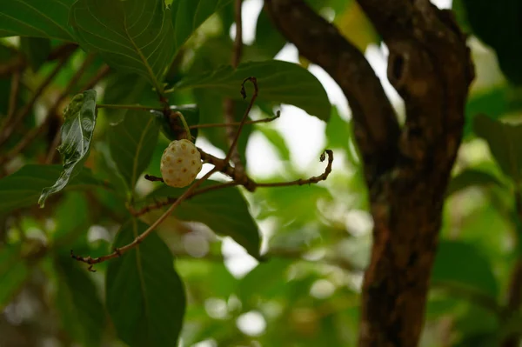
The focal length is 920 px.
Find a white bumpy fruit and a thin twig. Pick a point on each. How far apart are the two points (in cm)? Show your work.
White bumpy fruit: pixel (180, 163), depth ≈ 94.6 cm
Thin twig: pixel (147, 231), depth ≈ 101.1 cm
Difference in the image plane ≈ 8.5 cm
Depth difference = 101.1 - 94.6 = 6.5 cm
Total distance = sqrt(difference in the image plane^2 + depth difference^2) = sqrt(8.5^2 + 6.5^2) = 10.7 cm
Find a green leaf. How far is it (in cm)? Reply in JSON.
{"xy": [268, 84], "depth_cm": 116.1}
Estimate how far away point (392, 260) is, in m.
1.30
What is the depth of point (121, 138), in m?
1.22
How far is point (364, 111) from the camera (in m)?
1.31
